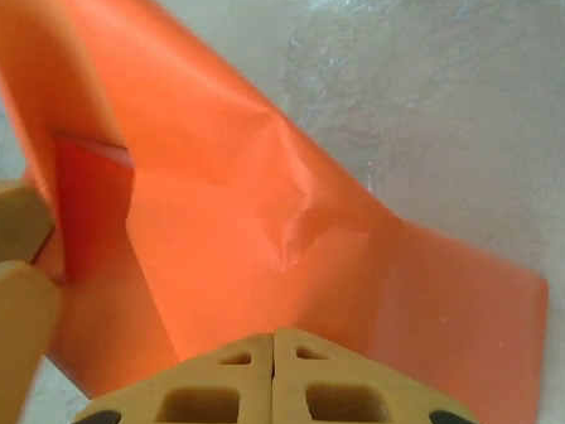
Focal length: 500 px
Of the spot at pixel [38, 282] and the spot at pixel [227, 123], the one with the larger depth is the spot at pixel [38, 282].
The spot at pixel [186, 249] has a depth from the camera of 4.2 in.
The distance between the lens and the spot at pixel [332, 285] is 3.7 in.
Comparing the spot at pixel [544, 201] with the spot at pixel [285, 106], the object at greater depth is the spot at pixel [285, 106].
